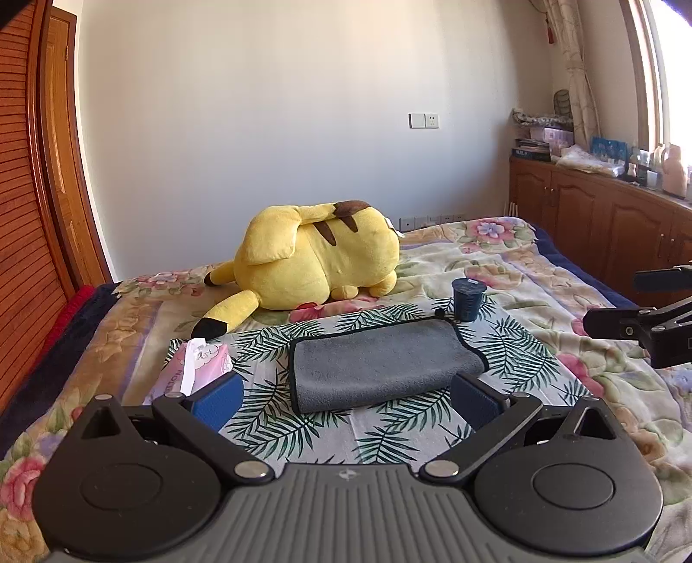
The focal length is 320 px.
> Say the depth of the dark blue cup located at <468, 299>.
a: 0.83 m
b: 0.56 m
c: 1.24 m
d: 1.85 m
b
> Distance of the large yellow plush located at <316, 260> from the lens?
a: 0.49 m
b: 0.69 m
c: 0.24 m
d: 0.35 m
b
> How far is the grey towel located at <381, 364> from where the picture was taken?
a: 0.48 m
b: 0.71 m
a
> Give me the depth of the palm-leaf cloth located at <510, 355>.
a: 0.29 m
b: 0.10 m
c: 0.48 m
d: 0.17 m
c
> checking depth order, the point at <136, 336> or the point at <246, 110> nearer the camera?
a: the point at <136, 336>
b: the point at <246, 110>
a
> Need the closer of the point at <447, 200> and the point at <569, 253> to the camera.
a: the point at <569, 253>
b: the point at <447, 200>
a
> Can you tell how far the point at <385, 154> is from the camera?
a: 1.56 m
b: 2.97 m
a
